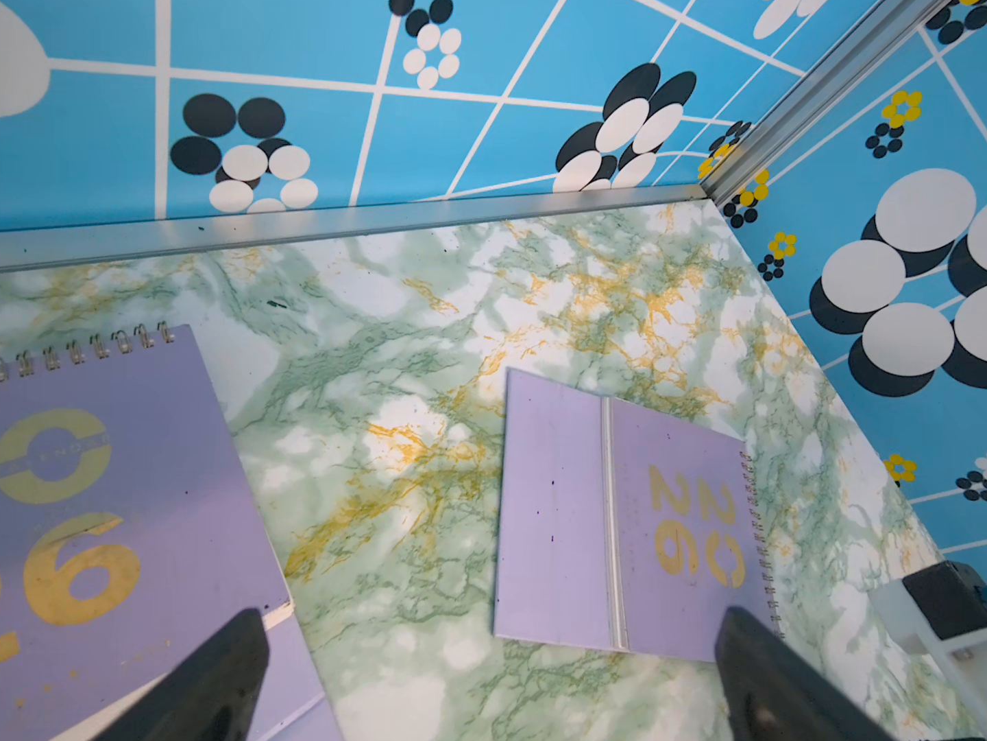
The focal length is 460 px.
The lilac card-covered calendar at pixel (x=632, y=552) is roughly 6 in across.
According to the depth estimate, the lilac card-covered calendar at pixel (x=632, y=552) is 12 in from the camera.
